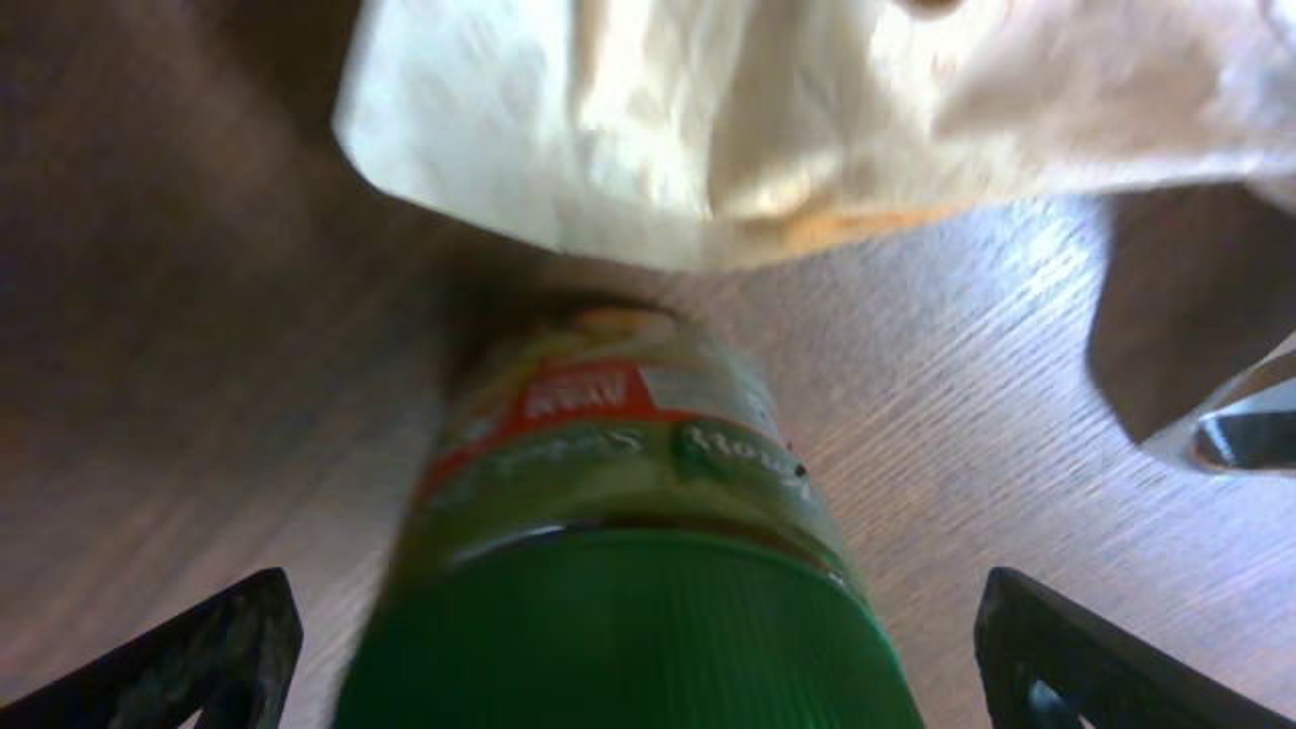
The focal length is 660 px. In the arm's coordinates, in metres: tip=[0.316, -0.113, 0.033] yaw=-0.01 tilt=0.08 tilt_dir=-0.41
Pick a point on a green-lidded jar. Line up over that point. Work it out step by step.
Green-lidded jar: at (622, 590)
Going straight down, the gripper lands at: (626, 439)
Gap right in the picture ~ -0.003 m
Gap up in the picture ~ 0.029 m, ignoring height (the point only appears below the landing spot because of the viewpoint)
Picture right, in the arm's axes = (cos(yaw), sin(yaw)) = (cos(-0.01), sin(-0.01)) = (1.000, -0.010)
Picture up, in the arm's axes = (-sin(yaw), cos(yaw)) = (0.010, 1.000)
Move = gap right * picture right + gap up * picture up = -0.003 * (1.000, -0.010) + 0.029 * (0.010, 1.000) = (-0.003, 0.029) m
Target = tip + move = (0.316, -0.113) + (-0.003, 0.029) = (0.313, -0.084) m
Distance to move = sqrt((-0.003)**2 + 0.029**2) = 0.029 m
Already lined up (within 0.02 m)? 0.029 >= 0.02, so no
